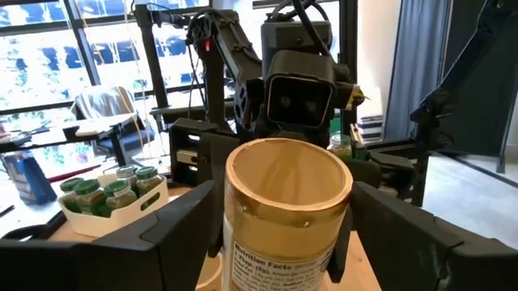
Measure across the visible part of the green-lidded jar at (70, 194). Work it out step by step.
Physical size ≈ 6.2 cm
Edge pixels: (69, 209), (72, 178)
Size in pixels = √((72 − 69)² + (209 − 178)²) = 31 px
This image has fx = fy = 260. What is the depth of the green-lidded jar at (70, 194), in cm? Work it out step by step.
Distance from the camera = focal length × physical size ÷ size in pixels = 260 × 6.2 ÷ 31 = 52.0 cm
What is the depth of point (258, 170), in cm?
13.1
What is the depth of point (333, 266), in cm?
13.1
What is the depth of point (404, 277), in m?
0.073
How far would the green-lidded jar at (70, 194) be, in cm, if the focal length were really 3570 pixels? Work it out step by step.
Distance from the camera = focal length × physical size ÷ size in pixels = 3570 × 6.2 ÷ 31 = 714.0 cm
